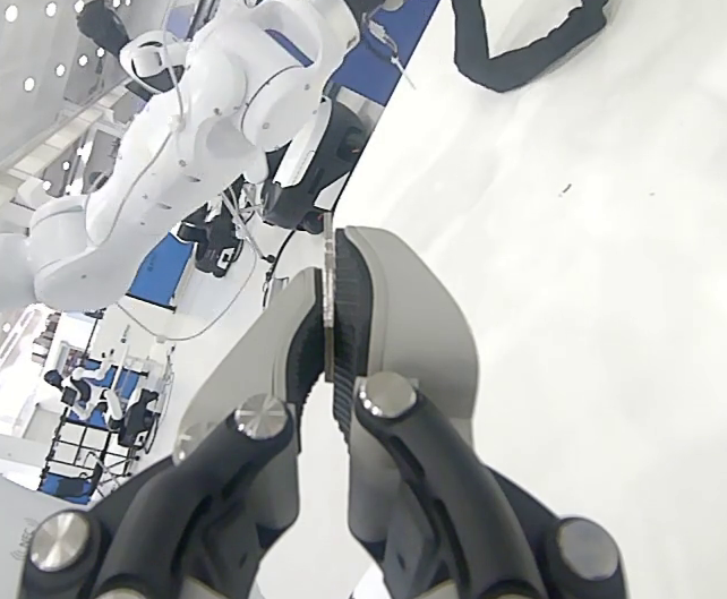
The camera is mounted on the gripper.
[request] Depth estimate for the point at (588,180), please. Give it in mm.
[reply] about 390 mm
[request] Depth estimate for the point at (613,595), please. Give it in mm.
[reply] about 68 mm
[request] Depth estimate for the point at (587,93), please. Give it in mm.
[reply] about 423 mm
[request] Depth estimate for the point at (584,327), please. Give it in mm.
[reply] about 348 mm
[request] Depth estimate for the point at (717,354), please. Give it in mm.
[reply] about 276 mm
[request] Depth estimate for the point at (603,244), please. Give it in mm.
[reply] about 359 mm
